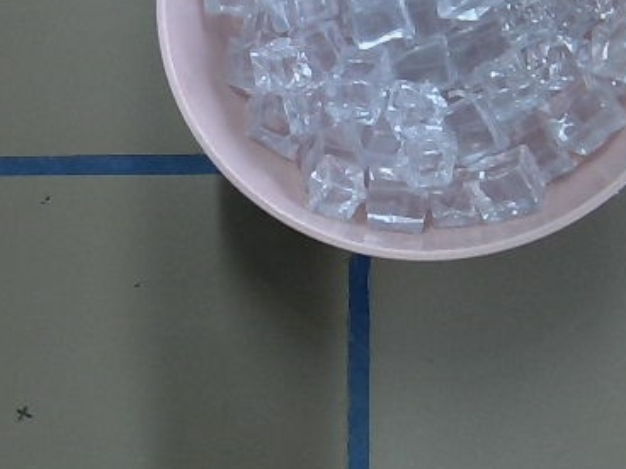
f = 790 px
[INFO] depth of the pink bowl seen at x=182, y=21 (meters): 0.31
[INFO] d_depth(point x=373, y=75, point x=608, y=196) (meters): 0.04
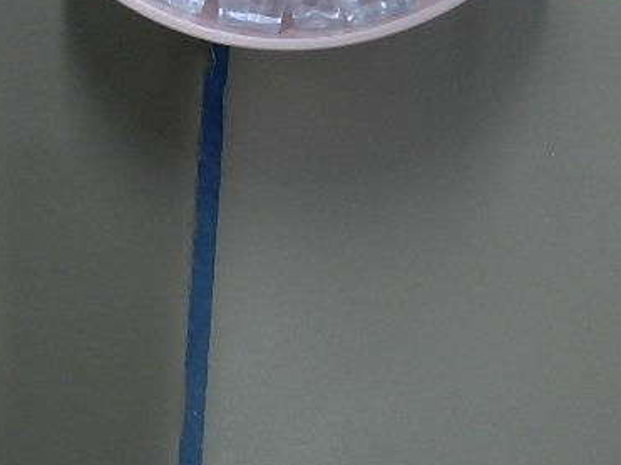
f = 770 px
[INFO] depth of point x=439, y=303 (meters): 0.34
